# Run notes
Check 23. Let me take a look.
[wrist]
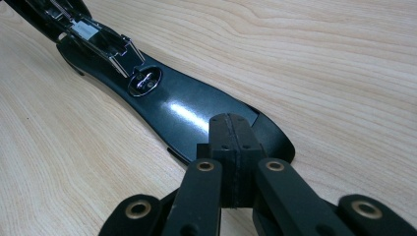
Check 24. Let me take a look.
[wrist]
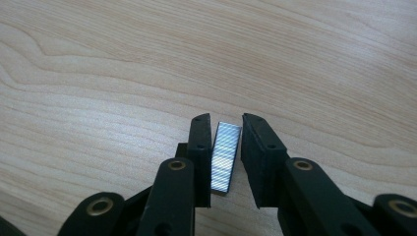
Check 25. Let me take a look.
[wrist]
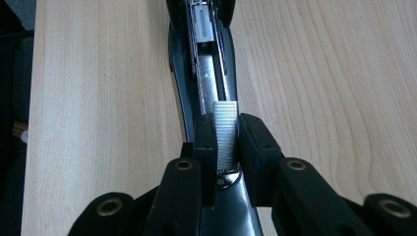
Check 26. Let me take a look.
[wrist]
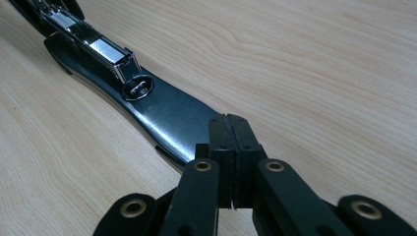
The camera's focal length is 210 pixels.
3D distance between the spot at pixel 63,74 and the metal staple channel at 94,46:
0.074m
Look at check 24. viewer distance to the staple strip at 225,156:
0.093m
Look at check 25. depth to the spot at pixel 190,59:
0.156m
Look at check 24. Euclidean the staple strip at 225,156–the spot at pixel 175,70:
0.070m
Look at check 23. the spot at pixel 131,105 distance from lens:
0.149m
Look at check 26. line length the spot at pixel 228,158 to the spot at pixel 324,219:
0.031m
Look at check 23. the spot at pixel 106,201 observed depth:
0.128m
